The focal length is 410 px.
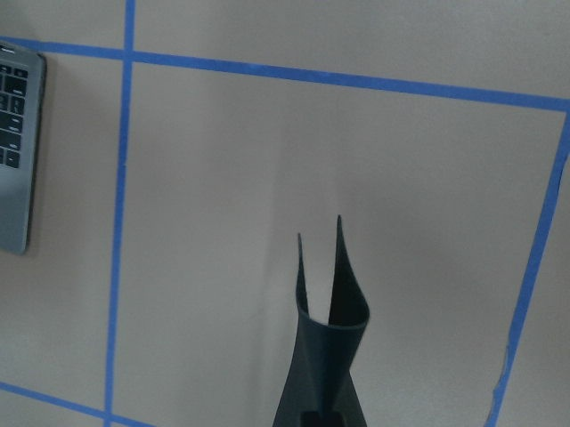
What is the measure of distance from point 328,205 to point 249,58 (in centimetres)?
15.1

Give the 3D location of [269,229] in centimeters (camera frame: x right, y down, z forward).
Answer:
(-1.5, 1.7, 39.6)

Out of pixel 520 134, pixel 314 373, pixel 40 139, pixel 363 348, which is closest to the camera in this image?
pixel 314 373

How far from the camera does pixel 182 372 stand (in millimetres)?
445

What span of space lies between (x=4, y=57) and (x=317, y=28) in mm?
318

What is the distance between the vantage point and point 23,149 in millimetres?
427

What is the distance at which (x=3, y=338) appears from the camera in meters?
0.487

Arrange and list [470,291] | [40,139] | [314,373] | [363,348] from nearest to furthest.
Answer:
1. [314,373]
2. [470,291]
3. [363,348]
4. [40,139]

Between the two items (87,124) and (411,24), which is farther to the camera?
(87,124)

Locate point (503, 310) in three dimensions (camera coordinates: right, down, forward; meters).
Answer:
(0.195, 0.088, 0.365)

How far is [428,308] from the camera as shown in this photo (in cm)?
37.9

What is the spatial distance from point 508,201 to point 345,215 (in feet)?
0.456

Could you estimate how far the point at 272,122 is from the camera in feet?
1.240

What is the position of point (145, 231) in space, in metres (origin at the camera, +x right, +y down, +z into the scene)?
(-0.144, 0.020, 0.424)

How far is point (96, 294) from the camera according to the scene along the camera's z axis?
449mm

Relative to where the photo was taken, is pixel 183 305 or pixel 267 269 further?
pixel 183 305

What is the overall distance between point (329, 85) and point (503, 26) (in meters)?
0.144

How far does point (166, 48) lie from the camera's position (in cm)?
38.6

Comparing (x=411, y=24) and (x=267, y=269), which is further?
(x=267, y=269)

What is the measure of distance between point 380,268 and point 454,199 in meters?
0.089

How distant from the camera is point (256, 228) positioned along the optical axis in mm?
399

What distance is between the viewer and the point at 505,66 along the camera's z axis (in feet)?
1.088

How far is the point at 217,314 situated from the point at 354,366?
0.146 m
